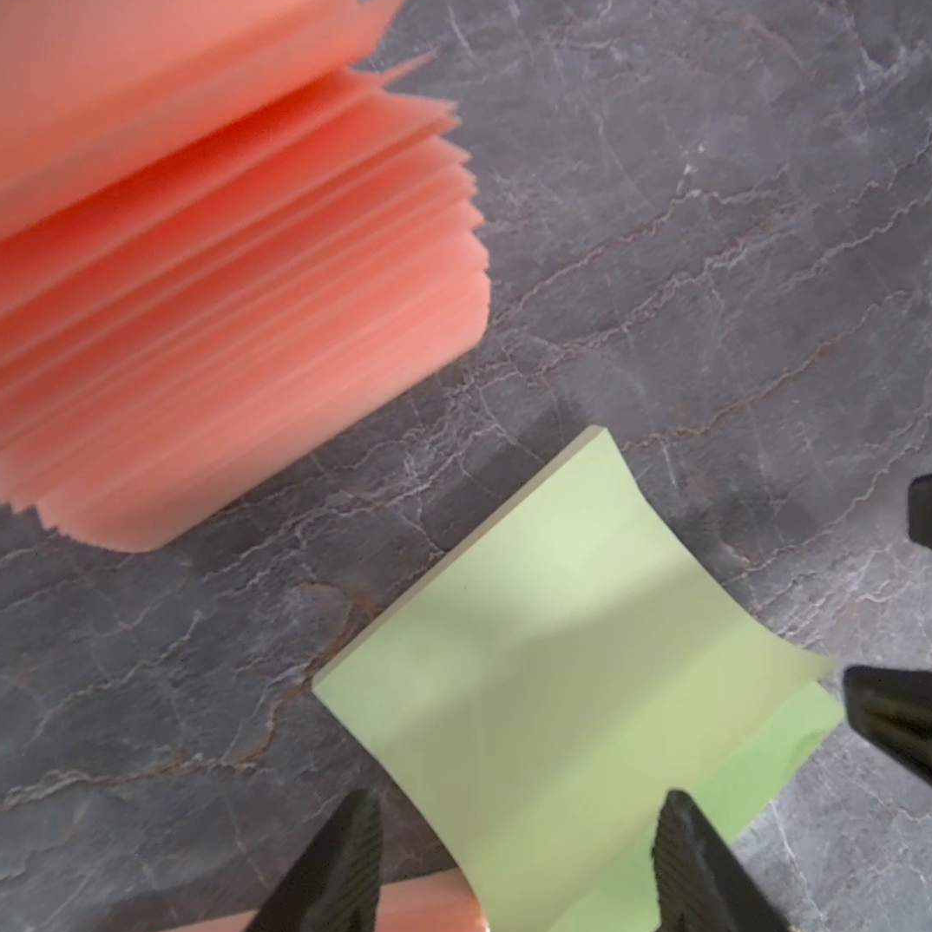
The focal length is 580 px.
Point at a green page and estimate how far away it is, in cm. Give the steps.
Position in the image: (567, 681)
Edges: (446, 846), (716, 583)
Size in the image = √((716 - 446)² + (846 - 583)²) = 377 px
Real size ≈ 8.0 cm
Depth = focal length · real size / size in the image = 580 · 8.0 / 377 = 12.3 cm
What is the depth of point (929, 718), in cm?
8.5
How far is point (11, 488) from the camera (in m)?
0.08
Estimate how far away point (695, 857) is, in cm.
7.7
